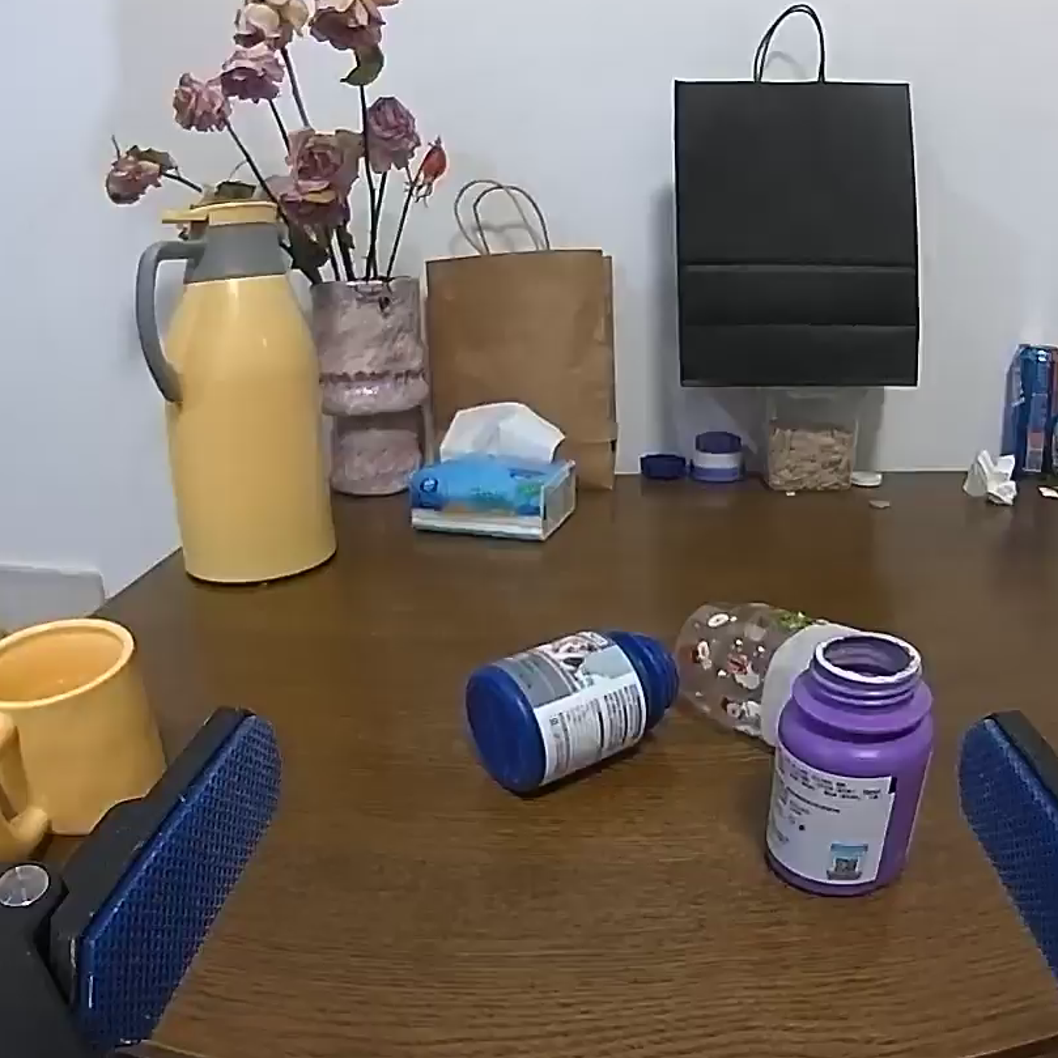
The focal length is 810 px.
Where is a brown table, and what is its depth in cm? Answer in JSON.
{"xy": [491, 903], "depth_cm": 28.7}
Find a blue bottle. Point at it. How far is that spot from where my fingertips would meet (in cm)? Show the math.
Where the fingertips would meet: pixel (614, 691), depth ≈ 13.1 cm
Blue bottle: pixel (569, 712), depth ≈ 34.8 cm
Ahead = object depth - fingertip depth = 34.8 - 13.1 = 21.7 cm
Right of the fingertips ≈ -2.0 cm
Down from the fingertips ≈ 6.7 cm
Straight-line distance = √(ahead² + right² + down²) = √(21.7² + (-2.0)² + 6.7²) = 22.8 cm
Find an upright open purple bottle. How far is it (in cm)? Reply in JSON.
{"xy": [846, 778], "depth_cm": 26.9}
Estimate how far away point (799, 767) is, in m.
0.280
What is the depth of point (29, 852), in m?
0.263
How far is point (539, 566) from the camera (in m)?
0.658
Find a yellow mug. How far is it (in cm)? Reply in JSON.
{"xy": [54, 751], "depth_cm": 28.1}
